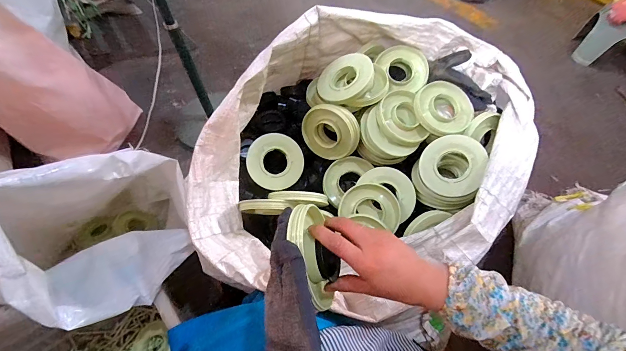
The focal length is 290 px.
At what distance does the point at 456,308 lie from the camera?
12.42 inches

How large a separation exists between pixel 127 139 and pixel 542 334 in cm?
141.2

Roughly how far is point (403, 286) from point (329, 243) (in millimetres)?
93

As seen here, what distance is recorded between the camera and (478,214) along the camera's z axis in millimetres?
498

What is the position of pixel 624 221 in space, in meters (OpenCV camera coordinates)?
(0.588, 0.087, 0.554)

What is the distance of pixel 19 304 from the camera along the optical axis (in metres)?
0.492

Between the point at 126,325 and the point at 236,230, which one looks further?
the point at 126,325

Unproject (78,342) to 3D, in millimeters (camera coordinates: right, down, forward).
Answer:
(-626, 447, 783)

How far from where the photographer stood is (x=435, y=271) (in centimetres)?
33.4

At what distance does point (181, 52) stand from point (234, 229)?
0.732m

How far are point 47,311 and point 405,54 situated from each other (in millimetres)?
888

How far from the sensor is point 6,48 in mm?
754

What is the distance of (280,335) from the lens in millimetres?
275

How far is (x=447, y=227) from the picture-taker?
55.3cm

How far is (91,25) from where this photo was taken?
1305mm

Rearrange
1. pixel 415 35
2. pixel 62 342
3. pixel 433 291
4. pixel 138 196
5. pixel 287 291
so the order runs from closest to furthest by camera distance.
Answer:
pixel 287 291, pixel 433 291, pixel 415 35, pixel 62 342, pixel 138 196

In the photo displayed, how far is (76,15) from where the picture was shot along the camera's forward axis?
1.242 metres

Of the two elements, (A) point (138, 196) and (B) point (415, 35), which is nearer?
(B) point (415, 35)

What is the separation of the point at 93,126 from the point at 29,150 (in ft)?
0.859

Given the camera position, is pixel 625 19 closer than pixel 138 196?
No

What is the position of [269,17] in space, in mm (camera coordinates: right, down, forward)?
(-248, -904, 1679)

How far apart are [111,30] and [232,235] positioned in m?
1.395

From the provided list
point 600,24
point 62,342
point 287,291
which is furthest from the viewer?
point 600,24
